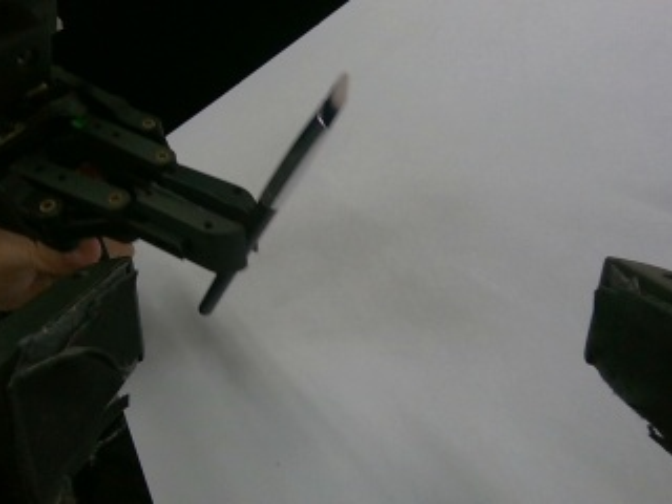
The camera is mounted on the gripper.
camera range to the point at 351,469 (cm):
20.3
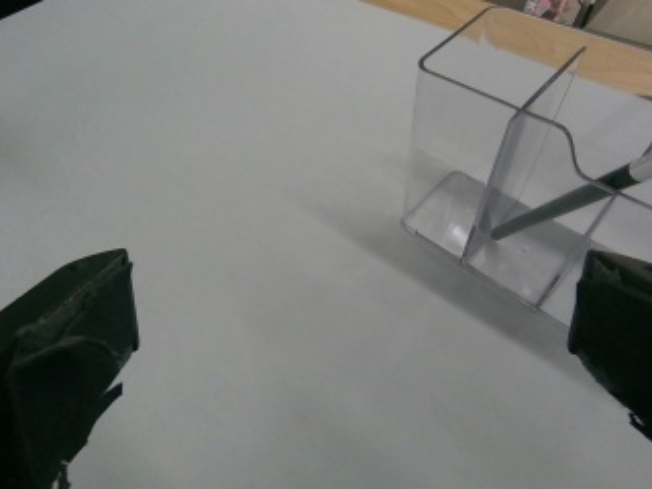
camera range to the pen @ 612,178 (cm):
15.0
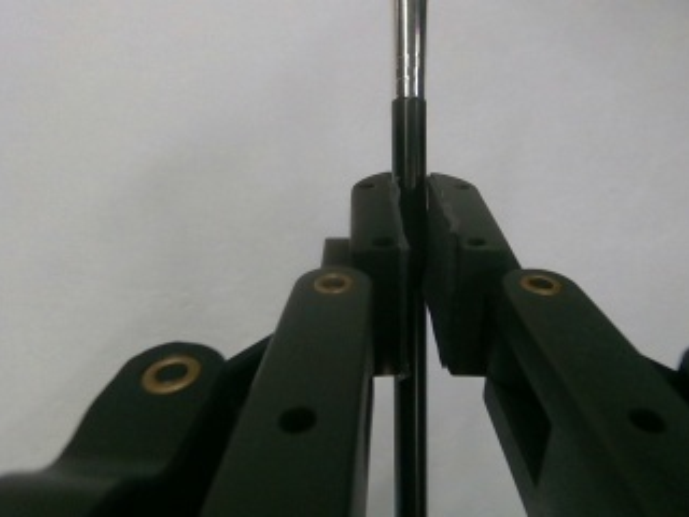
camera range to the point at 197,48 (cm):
23.4
